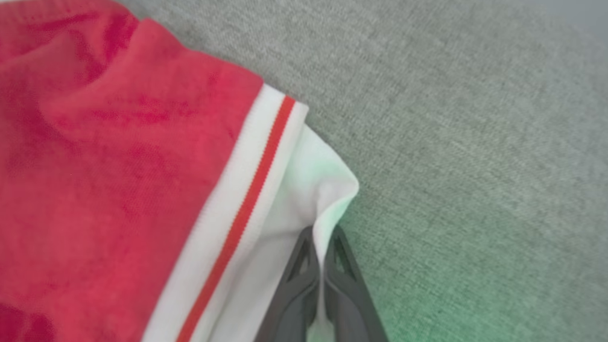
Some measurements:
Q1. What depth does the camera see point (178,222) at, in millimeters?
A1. It's roughly 91 millimeters from the lens.

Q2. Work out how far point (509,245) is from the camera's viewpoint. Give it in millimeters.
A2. Point (509,245) sits about 109 millimeters away.

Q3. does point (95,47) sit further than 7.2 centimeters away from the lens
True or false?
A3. true

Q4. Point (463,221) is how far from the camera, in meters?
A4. It's 0.109 meters away.

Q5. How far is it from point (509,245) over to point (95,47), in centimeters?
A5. ~16.6 centimeters

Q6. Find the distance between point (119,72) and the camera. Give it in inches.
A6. That's 3.9 inches.

